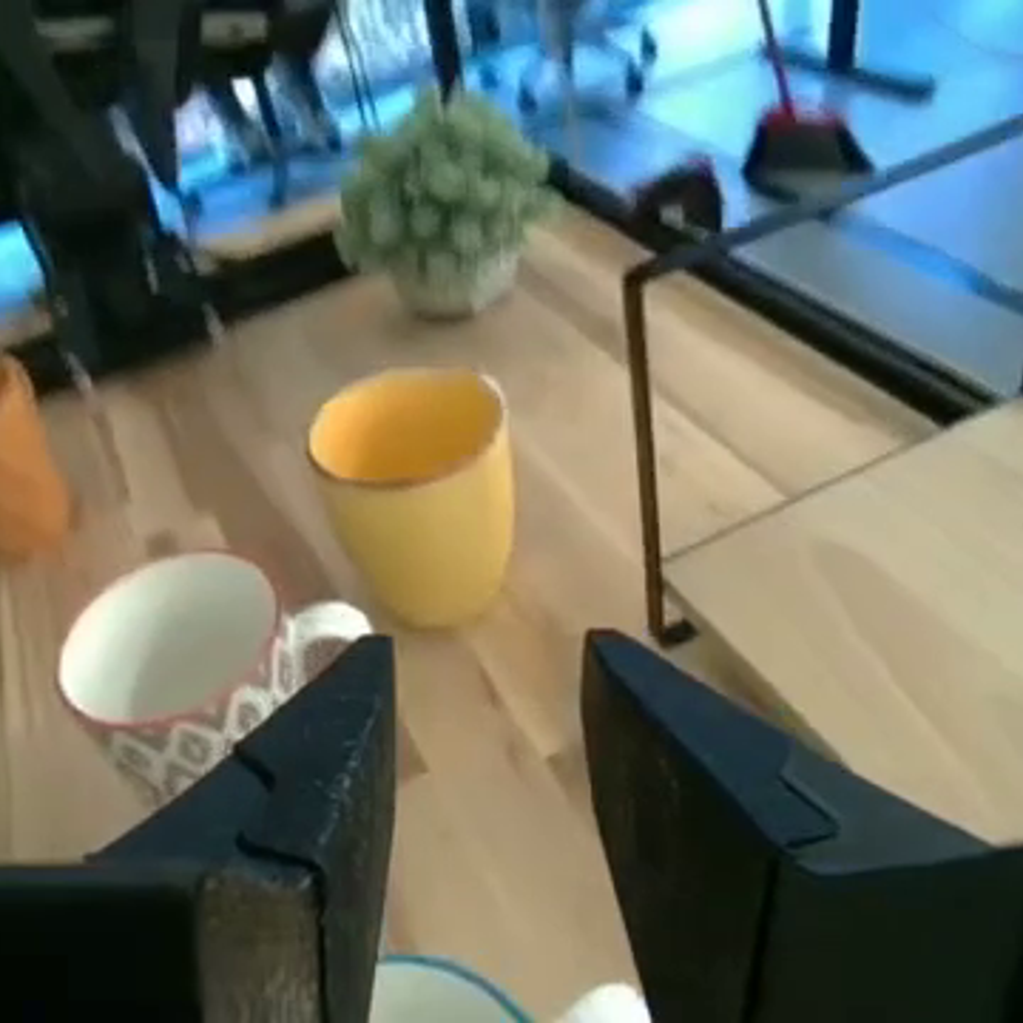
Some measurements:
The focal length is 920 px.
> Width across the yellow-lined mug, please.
3.2 inches
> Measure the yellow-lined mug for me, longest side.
4.8 inches
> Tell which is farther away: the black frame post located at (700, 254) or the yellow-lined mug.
the yellow-lined mug
